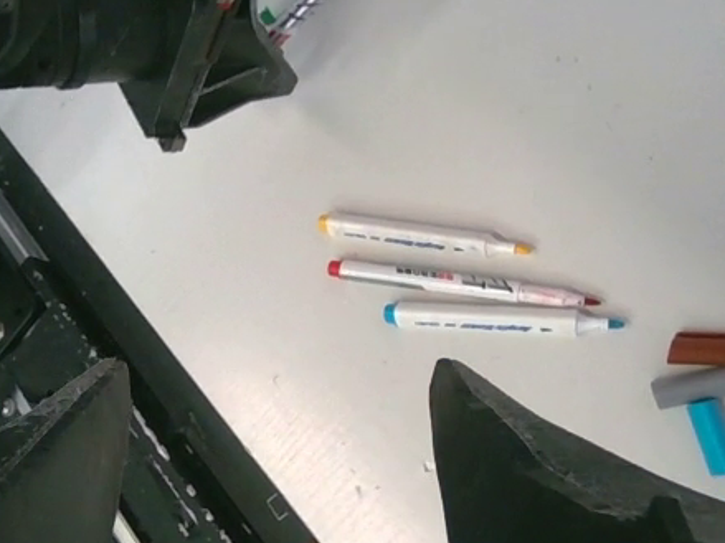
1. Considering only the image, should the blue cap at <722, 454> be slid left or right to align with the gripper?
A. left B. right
A.
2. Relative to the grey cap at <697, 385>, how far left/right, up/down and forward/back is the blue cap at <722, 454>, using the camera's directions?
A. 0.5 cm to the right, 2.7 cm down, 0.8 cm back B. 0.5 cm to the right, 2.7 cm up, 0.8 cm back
A.
